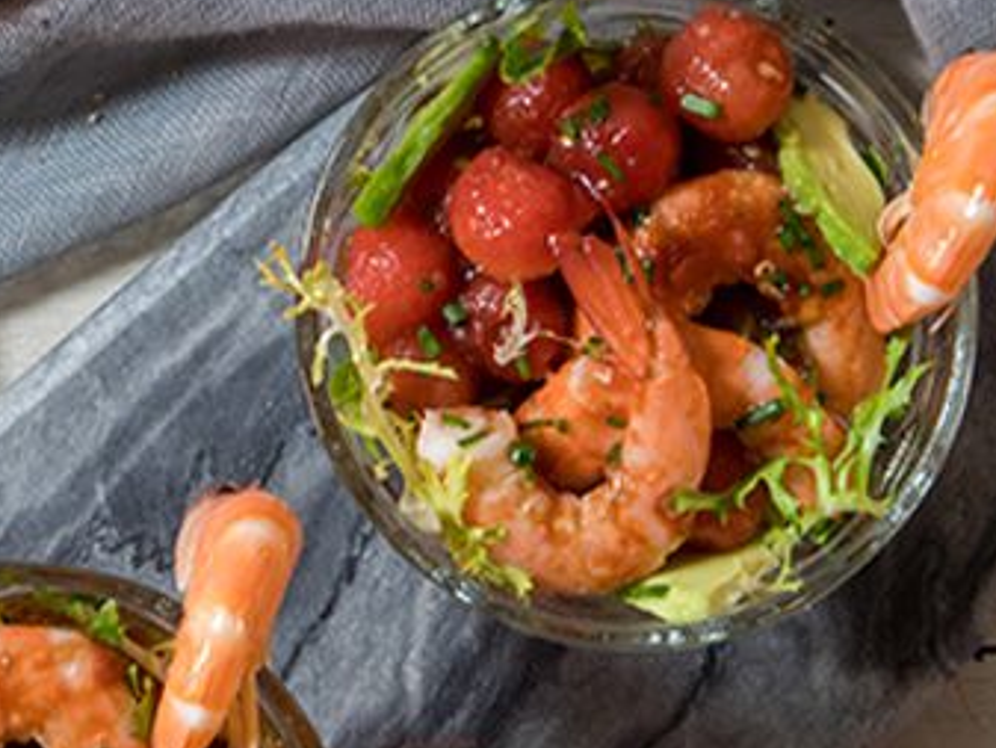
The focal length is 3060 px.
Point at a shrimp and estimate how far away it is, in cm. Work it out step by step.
Position in the image: (633, 477)
Edge pixels: (536, 580), (651, 308)
Apparent span = √((651 − 536)² + (580 − 308)²) = 295 px
Actual span ≈ 5.1 cm
Depth = focal length × actual span / apparent span = 3060 × 5.1 / 295 = 52.9 cm
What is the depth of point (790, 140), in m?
0.55
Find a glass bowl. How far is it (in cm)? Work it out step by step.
Position in the image: (607, 25)
Edge pixels: (500, 1), (784, 616)
Apparent span = √((784 − 500)² + (616 − 1)²) = 677 px
Actual span ≈ 12.2 cm
Depth = focal length × actual span / apparent span = 3060 × 12.2 / 677 = 55.1 cm
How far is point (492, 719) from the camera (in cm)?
58.7
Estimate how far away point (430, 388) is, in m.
0.54
